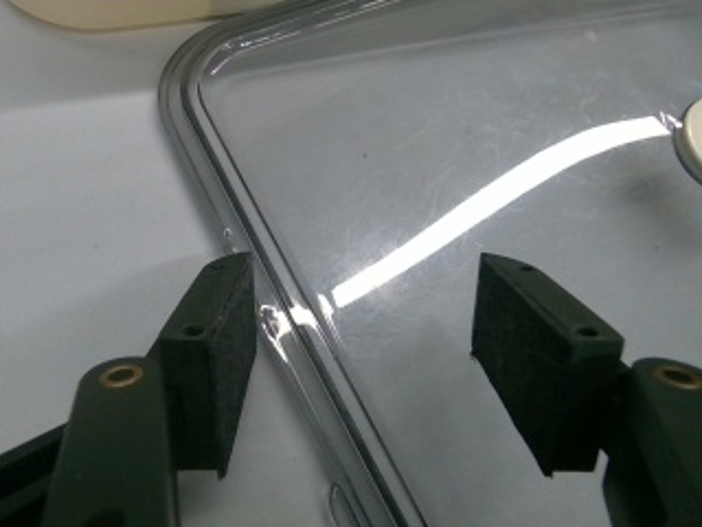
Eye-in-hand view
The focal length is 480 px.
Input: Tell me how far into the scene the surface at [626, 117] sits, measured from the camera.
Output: 193 mm.
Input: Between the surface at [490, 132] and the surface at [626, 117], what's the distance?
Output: 68 mm.
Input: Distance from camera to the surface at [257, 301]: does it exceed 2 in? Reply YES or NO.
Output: YES.
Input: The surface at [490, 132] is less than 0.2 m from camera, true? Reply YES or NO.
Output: YES.
